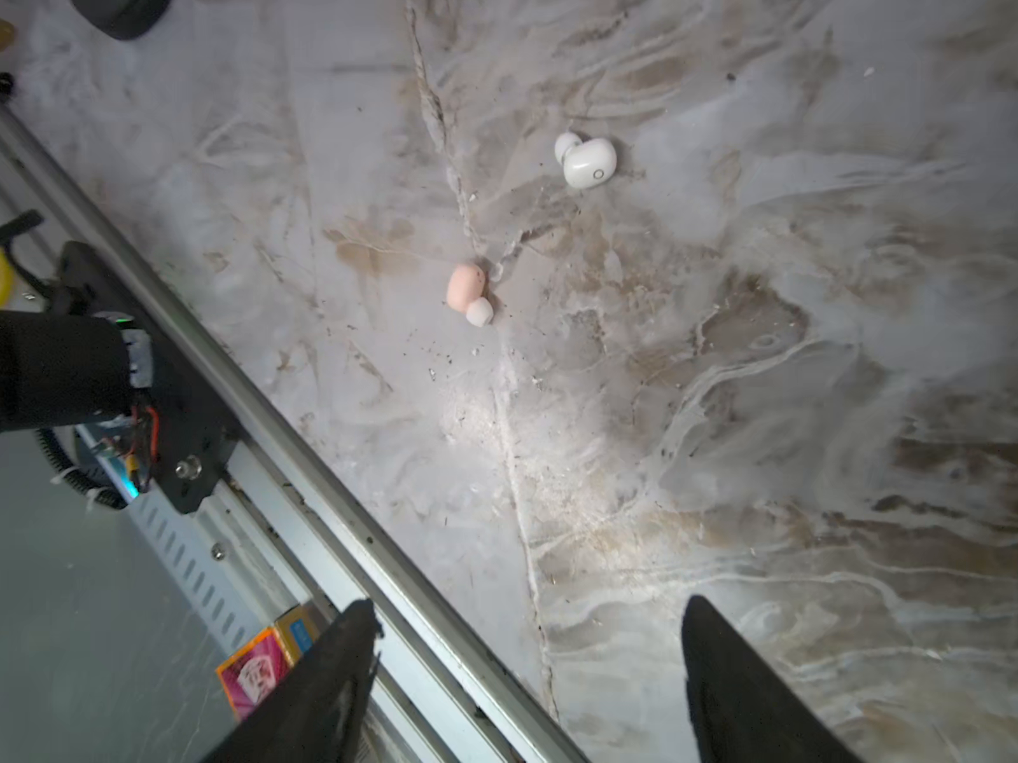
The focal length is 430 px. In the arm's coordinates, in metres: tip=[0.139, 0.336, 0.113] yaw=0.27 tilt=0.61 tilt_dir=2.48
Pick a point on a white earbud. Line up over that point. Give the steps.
White earbud: pixel (583, 161)
Where the gripper would land: (611, 506)
Error right in the image ≈ -0.007 m
Error up in the image ≈ 0.132 m
Image right, in the arm's axes = (cos(yaw), sin(yaw)) = (cos(0.27), sin(0.27)) = (0.964, 0.267)
Image up, in the arm's axes = (-sin(yaw), cos(yaw)) = (-0.267, 0.964)
Move = error right × image right + error up × image up = -0.007 × (0.964, 0.267) + 0.132 × (-0.267, 0.964) = (-0.042, 0.125) m
Goal = tip + move = (0.139, 0.336) + (-0.042, 0.125) = (0.097, 0.461) m
Distance to move = √((-0.042)² + 0.125²) = 0.132 m
Lined up to begin with (within 0.02 m)? 0.132 ≥ 0.02, so no
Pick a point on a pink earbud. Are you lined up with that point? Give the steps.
Pink earbud: pixel (466, 285)
Where the gripper would land: (611, 506)
Error right in the image ≈ -0.061 m
Error up in the image ≈ 0.091 m
Image right, in the arm's axes = (cos(yaw), sin(yaw)) = (cos(0.27), sin(0.27)) = (0.964, 0.267)
Image up, in the arm's axes = (-sin(yaw), cos(yaw)) = (-0.267, 0.964)
Move = error right × image right + error up × image up = -0.061 × (0.964, 0.267) + 0.091 × (-0.267, 0.964) = (-0.083, 0.071) m
Goal = tip + move = (0.139, 0.336) + (-0.083, 0.071) = (0.056, 0.407) m
Distance to move = √((-0.083)² + 0.071²) = 0.109 m
Lined up (within 0.02 m)? 0.109 ≥ 0.02, so no
